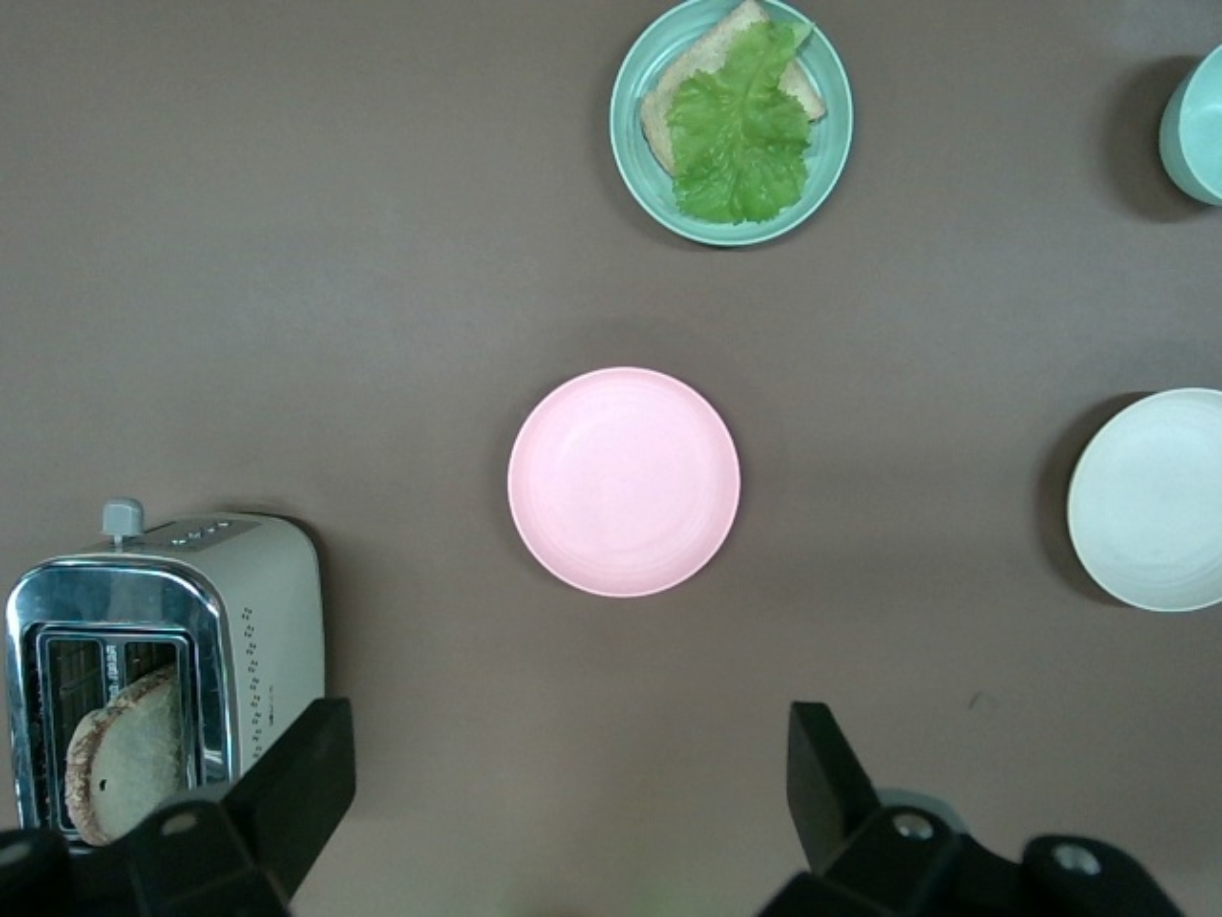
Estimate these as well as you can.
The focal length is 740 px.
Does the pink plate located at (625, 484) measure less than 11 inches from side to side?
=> yes
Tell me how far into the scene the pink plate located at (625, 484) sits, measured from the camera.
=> around 25.7 inches
